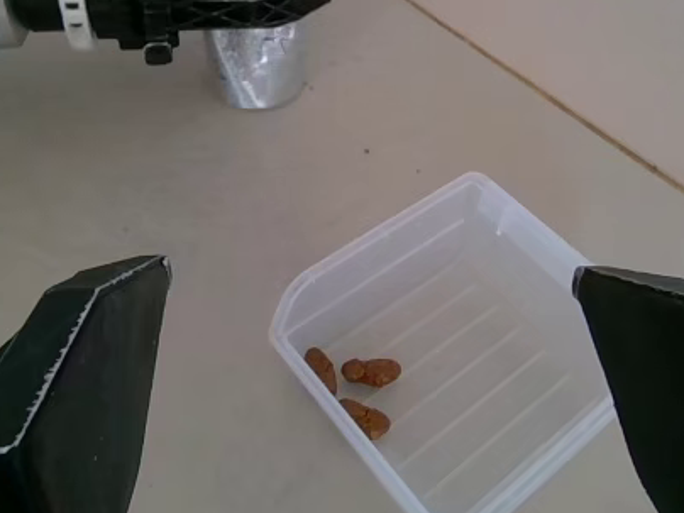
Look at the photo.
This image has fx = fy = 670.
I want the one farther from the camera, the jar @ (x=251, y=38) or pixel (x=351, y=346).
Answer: the jar @ (x=251, y=38)
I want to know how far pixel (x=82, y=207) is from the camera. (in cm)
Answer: roughly 30.9 cm
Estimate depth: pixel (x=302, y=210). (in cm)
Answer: roughly 31.5 cm
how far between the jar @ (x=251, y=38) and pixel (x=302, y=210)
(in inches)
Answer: roughly 3.6 in
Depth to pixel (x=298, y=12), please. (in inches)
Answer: roughly 12.1 in
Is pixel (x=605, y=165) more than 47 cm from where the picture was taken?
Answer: no
